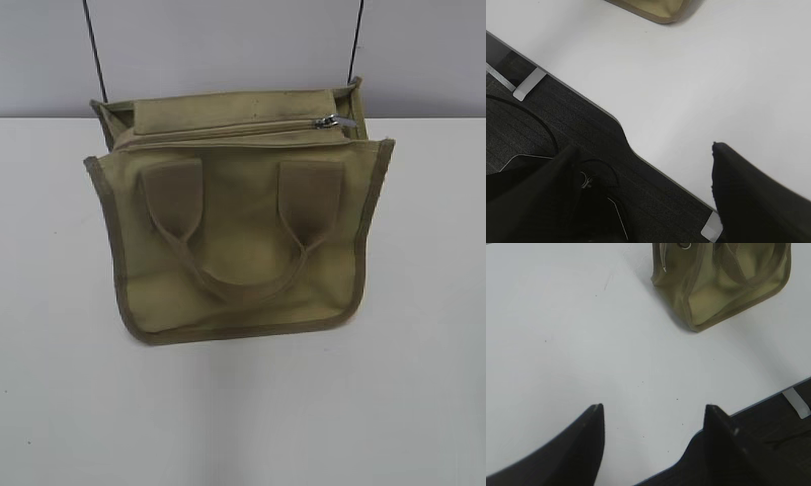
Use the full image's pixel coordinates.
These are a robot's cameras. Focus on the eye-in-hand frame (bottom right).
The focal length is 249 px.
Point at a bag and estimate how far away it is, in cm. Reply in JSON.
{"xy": [724, 283], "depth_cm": 39.3}
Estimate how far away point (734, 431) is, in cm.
9.1
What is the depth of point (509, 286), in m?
0.51
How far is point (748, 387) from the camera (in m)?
0.37
